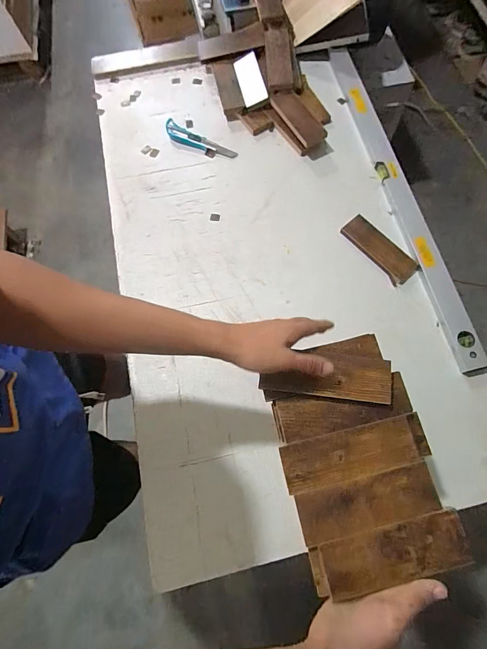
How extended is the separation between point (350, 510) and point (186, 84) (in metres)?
1.078

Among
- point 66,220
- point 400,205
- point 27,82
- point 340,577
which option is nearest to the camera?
point 340,577

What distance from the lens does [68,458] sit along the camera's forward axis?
0.514m

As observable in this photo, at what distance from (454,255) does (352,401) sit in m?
1.700

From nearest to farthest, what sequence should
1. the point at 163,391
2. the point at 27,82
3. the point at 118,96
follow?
the point at 163,391, the point at 118,96, the point at 27,82

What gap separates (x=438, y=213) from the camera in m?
1.860

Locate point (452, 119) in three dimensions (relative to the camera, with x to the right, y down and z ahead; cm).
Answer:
(130.5, -127.3, 199.7)

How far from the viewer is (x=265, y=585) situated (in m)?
1.256

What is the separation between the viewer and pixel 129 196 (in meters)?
0.835

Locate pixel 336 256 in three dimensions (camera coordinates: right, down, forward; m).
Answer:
(0.212, -0.152, 0.735)

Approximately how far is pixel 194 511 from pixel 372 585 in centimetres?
32.8

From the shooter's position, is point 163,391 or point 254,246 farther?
point 254,246

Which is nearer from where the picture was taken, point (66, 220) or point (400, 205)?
point (400, 205)

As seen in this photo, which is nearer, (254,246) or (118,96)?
(254,246)

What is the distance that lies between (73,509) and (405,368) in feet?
2.040

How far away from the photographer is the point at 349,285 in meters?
0.706

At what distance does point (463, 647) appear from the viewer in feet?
3.655

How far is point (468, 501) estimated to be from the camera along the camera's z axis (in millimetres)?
538

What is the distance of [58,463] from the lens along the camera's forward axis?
48.9cm

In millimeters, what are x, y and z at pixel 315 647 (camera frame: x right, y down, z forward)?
(73, 321, 319)

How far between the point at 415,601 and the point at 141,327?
0.404m

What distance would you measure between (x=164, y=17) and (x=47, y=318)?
6.514ft

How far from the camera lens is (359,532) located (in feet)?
1.273
